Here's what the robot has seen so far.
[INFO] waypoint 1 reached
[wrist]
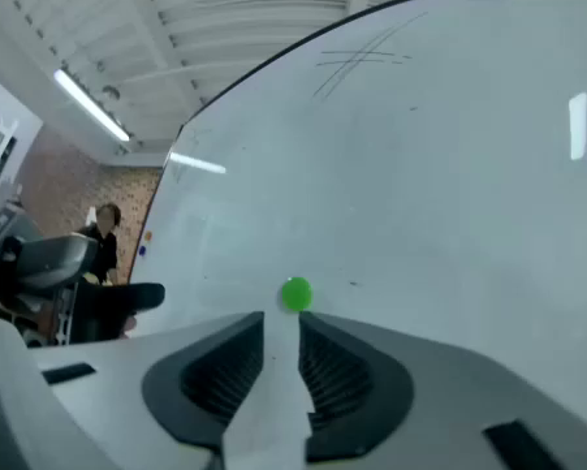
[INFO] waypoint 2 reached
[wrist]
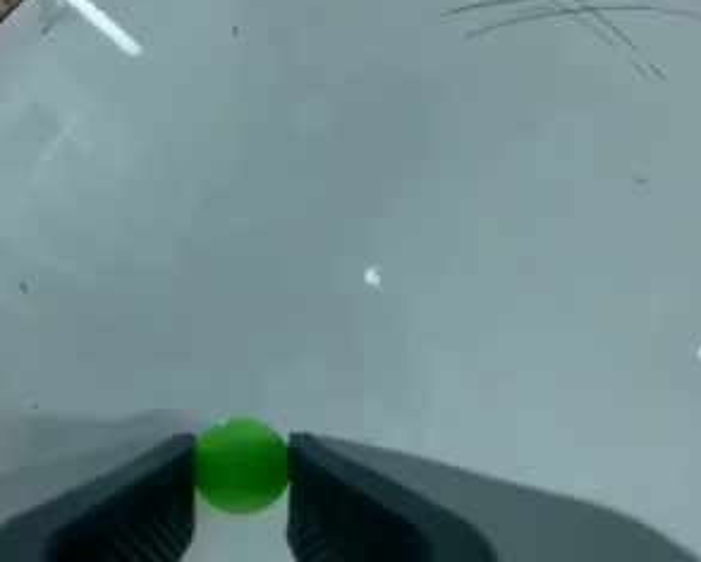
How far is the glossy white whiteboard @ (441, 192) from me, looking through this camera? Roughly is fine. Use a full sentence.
By my estimate, the glossy white whiteboard @ (441, 192) is 16 centimetres from the camera.
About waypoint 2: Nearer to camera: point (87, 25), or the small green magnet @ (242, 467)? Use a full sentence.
Point (87, 25) and the small green magnet @ (242, 467) differ in depth, and the closer of them is the small green magnet @ (242, 467).
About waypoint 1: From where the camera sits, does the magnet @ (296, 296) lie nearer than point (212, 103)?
Yes
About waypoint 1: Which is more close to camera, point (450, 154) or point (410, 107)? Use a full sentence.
From the camera's viewpoint, the closer of point (450, 154) and point (410, 107) is point (450, 154).
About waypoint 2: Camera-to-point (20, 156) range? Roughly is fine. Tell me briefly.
The depth of point (20, 156) is 17 centimetres.
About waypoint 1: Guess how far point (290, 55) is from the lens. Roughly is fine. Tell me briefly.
Along the camera's viewing axis, point (290, 55) is 31 centimetres out.
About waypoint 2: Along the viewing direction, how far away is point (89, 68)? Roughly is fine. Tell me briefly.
The camera is separated from point (89, 68) by 20 centimetres.
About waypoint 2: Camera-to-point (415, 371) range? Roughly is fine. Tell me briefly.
Along the camera's viewing axis, point (415, 371) is 14 centimetres out.
